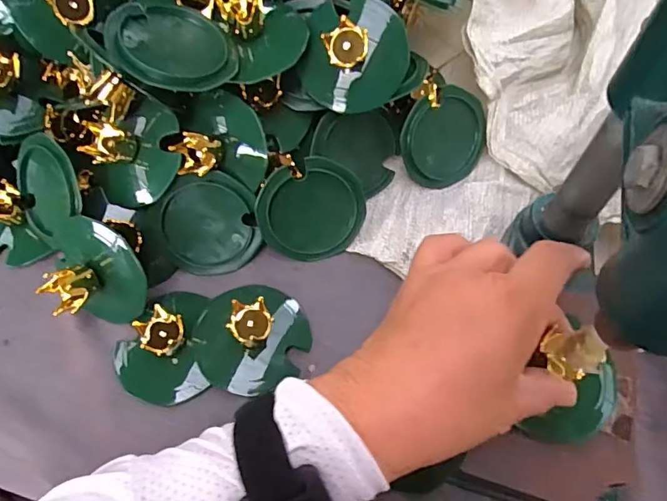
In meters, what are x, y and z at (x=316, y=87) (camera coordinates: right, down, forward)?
(-0.012, -0.119, 0.356)

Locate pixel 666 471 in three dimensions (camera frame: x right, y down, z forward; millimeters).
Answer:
(202, 133, 296)

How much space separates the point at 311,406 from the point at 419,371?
0.047 metres

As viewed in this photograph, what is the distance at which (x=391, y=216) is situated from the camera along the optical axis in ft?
1.225

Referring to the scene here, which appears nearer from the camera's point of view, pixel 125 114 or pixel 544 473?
pixel 544 473

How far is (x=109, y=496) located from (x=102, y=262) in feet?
0.537

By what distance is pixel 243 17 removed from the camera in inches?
12.40

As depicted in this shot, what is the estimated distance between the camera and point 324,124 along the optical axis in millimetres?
354

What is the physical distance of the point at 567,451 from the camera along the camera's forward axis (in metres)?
0.269

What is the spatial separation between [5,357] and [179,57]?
0.231 meters

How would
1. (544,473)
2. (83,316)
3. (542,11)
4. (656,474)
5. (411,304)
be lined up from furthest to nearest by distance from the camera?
(542,11) > (83,316) > (656,474) > (544,473) > (411,304)

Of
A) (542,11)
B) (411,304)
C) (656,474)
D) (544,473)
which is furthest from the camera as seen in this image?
(542,11)

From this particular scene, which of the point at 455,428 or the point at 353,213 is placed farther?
the point at 353,213

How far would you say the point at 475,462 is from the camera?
0.265 meters

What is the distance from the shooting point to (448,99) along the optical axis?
0.371m

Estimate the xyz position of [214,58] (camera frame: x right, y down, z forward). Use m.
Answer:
(-0.074, -0.119, 0.304)

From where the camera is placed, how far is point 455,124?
1.242ft

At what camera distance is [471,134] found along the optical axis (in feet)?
1.268

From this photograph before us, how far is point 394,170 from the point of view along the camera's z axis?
39.8 cm

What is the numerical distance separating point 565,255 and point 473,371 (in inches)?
2.95

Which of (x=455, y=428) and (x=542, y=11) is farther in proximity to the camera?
(x=542, y=11)

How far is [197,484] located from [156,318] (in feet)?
0.454

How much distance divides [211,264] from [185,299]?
0.045m
